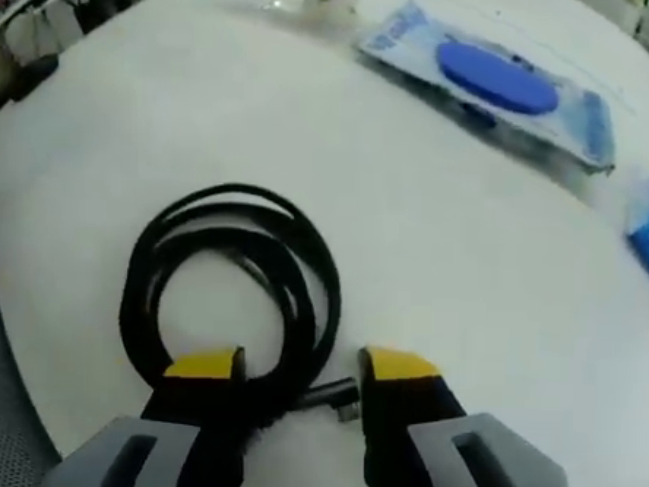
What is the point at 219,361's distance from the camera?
0.296ft

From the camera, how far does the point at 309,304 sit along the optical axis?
12.9 cm

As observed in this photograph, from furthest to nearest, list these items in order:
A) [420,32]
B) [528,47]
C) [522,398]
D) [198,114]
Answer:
[528,47], [420,32], [198,114], [522,398]

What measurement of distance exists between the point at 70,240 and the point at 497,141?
0.29 meters

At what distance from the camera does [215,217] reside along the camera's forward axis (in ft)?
0.50

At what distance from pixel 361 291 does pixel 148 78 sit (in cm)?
25.9

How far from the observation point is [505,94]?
17.3 cm

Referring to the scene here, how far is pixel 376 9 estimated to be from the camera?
0.855ft

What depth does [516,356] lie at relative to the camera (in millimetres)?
121

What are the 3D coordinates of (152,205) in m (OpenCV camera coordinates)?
(-0.100, -0.021, 0.160)

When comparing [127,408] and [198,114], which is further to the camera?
[198,114]

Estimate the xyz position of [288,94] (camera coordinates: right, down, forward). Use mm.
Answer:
(-24, -103, 197)

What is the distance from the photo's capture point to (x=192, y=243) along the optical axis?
142 millimetres

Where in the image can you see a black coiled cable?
[227, 280]

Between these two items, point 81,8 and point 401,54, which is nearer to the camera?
point 401,54

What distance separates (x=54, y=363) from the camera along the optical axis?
11.7 centimetres

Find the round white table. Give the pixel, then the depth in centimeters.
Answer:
(119, 104), 20.6 centimeters

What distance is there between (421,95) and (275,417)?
21.2 cm

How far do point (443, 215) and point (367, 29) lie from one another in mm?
202

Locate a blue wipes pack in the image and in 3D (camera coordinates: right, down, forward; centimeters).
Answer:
(491, 82), at (12.5, -11.3, 18.0)
